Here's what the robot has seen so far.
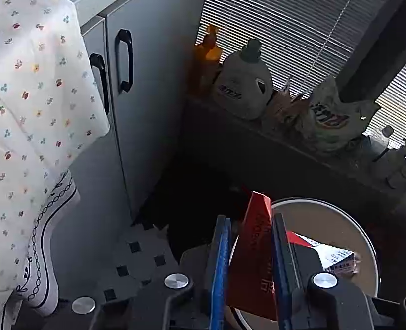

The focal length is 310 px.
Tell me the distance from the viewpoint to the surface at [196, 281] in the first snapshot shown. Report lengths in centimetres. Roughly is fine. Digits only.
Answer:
9
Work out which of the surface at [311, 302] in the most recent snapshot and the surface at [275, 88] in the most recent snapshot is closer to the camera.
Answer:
surface at [311, 302] in the most recent snapshot
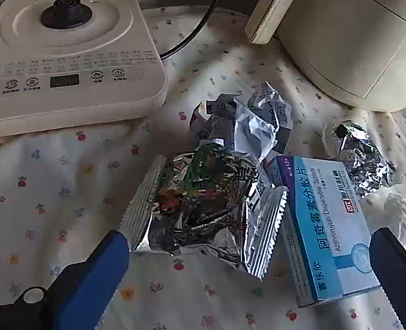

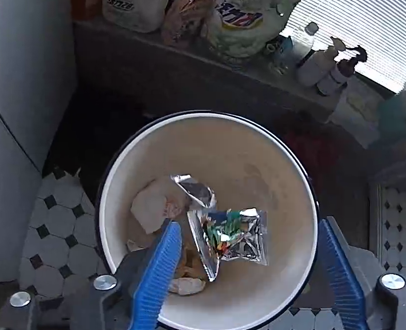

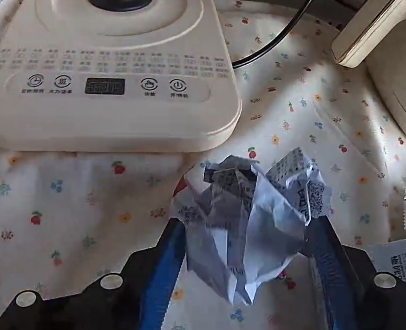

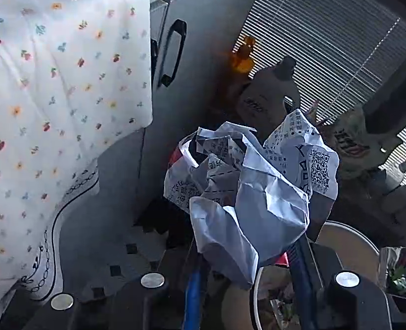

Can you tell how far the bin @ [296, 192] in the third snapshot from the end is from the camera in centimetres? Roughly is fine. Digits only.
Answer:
35
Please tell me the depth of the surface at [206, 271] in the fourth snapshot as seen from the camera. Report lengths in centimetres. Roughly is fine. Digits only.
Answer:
12
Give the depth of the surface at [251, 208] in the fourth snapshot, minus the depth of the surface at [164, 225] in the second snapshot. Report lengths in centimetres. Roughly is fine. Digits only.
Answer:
-5
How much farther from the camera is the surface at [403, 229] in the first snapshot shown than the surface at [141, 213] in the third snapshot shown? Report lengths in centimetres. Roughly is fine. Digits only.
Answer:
44
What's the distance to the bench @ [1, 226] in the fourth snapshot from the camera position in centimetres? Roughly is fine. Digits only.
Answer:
14
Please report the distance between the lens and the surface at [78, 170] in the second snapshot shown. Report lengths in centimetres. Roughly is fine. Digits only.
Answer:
20
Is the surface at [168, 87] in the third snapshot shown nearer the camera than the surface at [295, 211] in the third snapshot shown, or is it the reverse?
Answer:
surface at [295, 211] in the third snapshot shown
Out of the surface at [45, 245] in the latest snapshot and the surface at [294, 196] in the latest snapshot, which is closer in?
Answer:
surface at [294, 196] in the latest snapshot
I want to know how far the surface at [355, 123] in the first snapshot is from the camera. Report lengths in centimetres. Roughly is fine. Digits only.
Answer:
75
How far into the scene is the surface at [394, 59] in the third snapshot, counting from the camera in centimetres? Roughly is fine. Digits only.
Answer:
74
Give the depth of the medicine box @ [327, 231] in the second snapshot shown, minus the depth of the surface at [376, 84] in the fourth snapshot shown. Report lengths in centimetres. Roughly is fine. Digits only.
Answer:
-10
